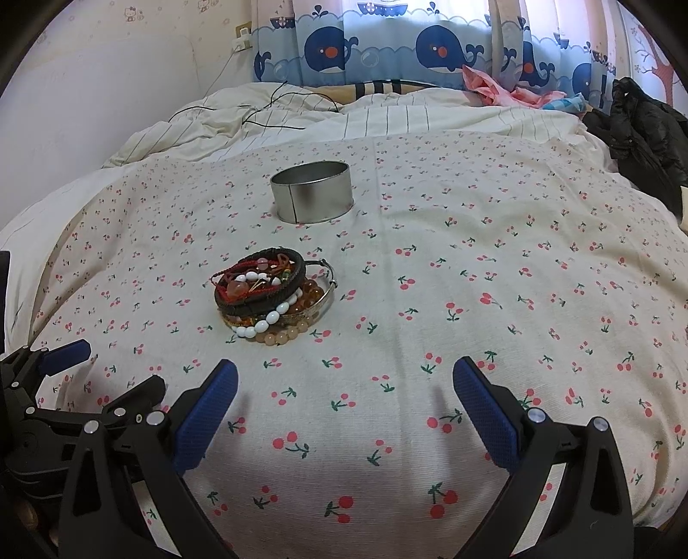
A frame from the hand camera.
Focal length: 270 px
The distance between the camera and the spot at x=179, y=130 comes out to 0.622 m.
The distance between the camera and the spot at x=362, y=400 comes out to 0.131 m.
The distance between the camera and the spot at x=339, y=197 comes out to 0.294 m.
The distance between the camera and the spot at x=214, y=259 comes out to 0.263 m.
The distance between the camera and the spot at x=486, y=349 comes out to 0.137 m.
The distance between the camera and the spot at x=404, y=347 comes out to 0.154 m.
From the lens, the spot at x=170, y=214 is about 0.371 m away.
